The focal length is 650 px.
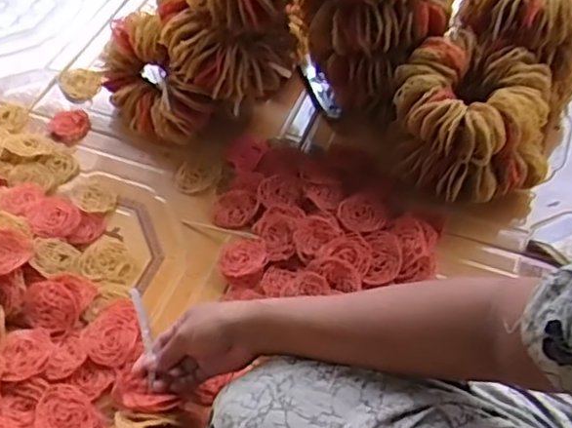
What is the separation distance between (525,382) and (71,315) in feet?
1.60

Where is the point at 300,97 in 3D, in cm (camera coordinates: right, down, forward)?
(2.1, -17.3, 96.8)

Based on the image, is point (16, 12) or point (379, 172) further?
point (16, 12)

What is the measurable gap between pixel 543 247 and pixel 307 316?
1.140 feet

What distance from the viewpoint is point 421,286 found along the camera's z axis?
0.53m

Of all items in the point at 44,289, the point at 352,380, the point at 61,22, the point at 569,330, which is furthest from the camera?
the point at 61,22

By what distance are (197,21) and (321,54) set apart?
6.20 inches

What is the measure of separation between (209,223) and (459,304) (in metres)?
0.39

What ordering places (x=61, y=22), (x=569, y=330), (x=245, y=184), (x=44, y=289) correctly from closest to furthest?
(x=569, y=330) < (x=44, y=289) < (x=245, y=184) < (x=61, y=22)

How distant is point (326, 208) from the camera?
31.14 inches

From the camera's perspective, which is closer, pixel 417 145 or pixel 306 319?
pixel 306 319

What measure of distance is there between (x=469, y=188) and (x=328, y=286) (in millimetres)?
209

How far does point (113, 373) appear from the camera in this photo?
2.293 ft

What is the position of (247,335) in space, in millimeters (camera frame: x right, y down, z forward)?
(-36, 113, 604)

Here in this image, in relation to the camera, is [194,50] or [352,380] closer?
[352,380]

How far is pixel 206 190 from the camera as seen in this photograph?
2.794 ft

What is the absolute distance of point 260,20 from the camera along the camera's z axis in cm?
78.7

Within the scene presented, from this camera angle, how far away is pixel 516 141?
74.7 cm

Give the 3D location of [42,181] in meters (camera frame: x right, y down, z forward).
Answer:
(-0.321, -0.042, 0.867)

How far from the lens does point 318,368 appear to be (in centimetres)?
57.0

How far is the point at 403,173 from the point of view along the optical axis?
81.1 cm

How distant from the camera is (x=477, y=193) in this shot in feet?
2.55

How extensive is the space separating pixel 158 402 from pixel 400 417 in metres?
0.24
